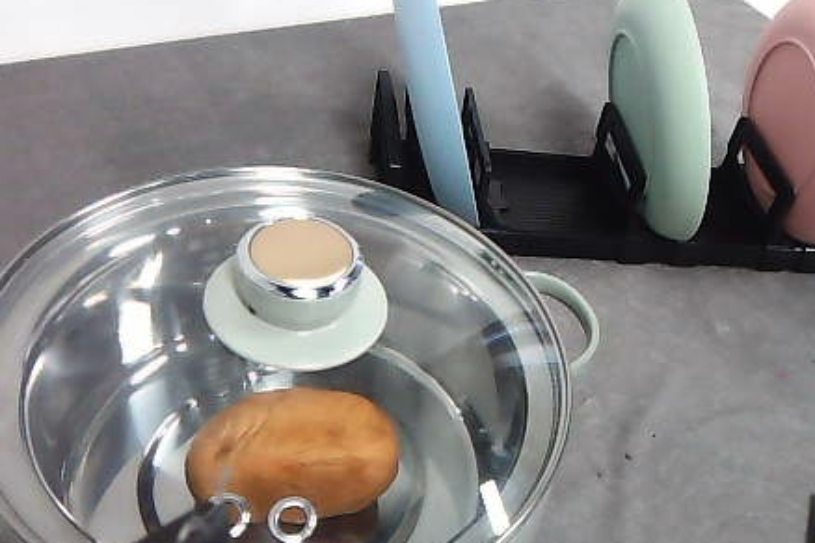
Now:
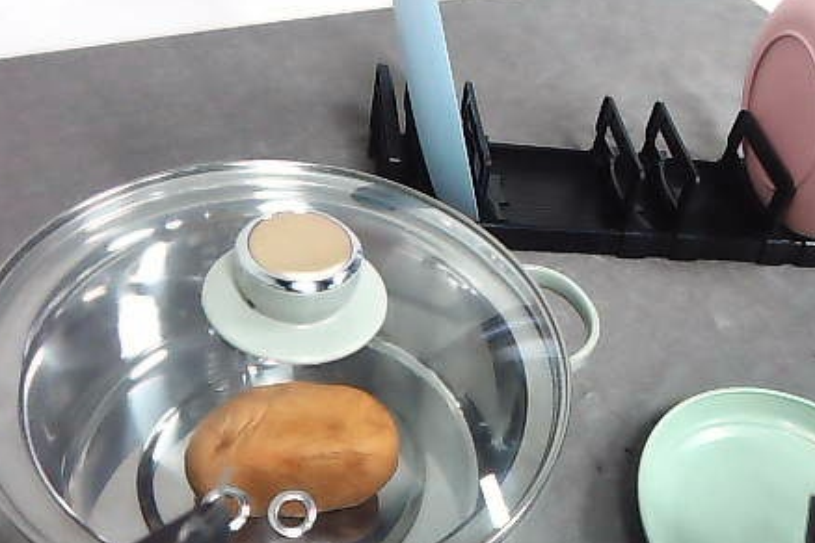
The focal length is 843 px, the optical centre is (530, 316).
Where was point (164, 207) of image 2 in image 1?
[165, 213]
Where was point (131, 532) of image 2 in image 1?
[129, 536]
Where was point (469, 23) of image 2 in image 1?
[470, 28]
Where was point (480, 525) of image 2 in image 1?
[481, 531]
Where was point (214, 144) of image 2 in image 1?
[215, 149]
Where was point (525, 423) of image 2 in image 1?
[525, 429]
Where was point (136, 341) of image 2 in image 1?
[137, 346]
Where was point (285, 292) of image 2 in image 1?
[286, 299]
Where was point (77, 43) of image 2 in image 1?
[78, 48]
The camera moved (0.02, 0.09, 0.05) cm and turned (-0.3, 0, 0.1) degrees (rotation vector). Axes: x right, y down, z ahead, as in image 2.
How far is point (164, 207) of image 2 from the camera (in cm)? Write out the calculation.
In image 1: (165, 213)
Lens distortion: small
With the camera's turn undone = (165, 213) rotated by (0.3, 0, -0.1) degrees = (165, 209)
Parallax in y = 209 − 207 = 2 px, too small to triangulate
Estimated depth ≈ 39.8 cm
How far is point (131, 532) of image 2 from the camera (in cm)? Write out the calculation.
In image 1: (129, 536)
Lens distortion: small
With the camera's turn undone = (129, 536) rotated by (0.3, 0, -0.1) degrees = (130, 532)
Parallax in x = 130 − 131 = -1 px, too small to triangulate
Estimated depth ≈ 39.6 cm
